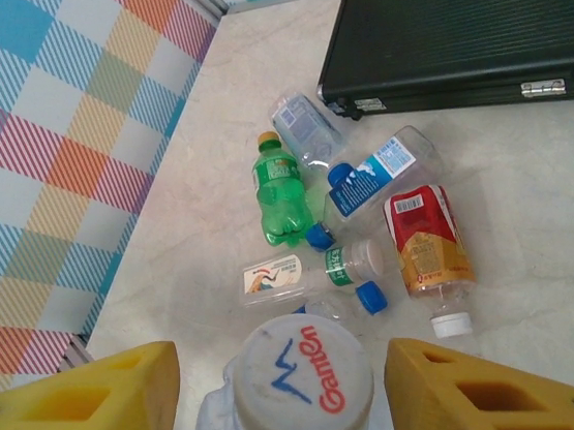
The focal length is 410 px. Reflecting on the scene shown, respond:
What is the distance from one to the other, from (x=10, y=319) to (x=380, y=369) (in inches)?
25.52

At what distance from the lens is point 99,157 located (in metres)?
0.748

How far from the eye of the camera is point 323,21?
612 millimetres

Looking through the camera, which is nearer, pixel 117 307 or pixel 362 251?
pixel 362 251

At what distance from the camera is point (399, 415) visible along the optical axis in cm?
8.5

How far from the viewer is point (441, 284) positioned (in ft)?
1.114

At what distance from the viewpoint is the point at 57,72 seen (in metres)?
0.667

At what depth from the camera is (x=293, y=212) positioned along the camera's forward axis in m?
0.470

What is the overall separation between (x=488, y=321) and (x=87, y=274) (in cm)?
70.4

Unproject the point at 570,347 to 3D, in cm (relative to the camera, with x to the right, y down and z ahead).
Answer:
(21.8, 10.2, 31.8)

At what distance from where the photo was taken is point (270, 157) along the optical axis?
508 millimetres

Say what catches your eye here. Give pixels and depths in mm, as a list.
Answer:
- blue label [378, 166]: 410 mm
- loose bottles [362, 218]: 418 mm
- white cap [302, 373]: 90 mm
- green bottle [277, 189]: 486 mm

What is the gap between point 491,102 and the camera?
39.8 cm

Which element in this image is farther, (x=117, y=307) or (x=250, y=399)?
(x=117, y=307)

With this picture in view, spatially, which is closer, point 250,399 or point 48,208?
point 250,399

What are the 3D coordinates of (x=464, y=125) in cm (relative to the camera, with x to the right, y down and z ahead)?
(18.4, -9.3, 42.4)

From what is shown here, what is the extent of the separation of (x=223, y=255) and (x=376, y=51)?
33.8 cm

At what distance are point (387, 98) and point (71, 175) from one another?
0.571 m
